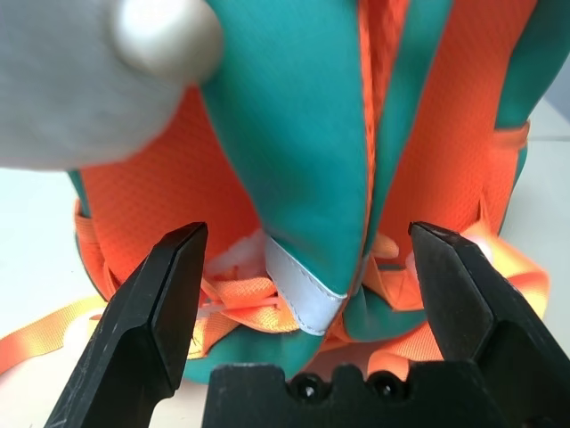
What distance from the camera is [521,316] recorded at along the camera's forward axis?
0.242 ft

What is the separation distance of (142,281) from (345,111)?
0.215 feet

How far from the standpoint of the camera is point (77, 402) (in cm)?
6.0

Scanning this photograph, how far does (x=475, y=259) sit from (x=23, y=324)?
283mm

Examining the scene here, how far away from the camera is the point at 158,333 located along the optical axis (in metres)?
0.076

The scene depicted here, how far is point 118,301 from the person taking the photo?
8.0cm

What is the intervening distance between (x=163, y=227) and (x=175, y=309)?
0.222 feet

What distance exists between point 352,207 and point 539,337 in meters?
0.051

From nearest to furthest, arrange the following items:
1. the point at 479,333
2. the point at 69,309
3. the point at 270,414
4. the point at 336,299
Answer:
the point at 270,414
the point at 479,333
the point at 336,299
the point at 69,309

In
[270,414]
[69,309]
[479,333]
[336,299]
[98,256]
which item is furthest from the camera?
[69,309]

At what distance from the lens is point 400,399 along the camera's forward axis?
2.27 inches

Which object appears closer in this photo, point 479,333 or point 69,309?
point 479,333

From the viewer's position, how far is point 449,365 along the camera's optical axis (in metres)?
0.062

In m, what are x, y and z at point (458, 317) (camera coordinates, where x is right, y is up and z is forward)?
(0.046, -0.027, 0.089)

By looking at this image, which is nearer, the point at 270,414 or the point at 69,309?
the point at 270,414

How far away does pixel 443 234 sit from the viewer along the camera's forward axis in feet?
0.341

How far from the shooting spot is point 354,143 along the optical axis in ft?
0.300

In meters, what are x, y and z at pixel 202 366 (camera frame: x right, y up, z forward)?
(-0.036, -0.071, 0.163)

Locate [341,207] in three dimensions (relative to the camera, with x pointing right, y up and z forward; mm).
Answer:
(18, 2, 101)

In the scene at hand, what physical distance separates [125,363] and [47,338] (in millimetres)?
207

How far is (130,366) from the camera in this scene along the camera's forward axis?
0.072 m

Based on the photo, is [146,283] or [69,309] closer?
[146,283]

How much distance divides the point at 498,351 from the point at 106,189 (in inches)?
5.50
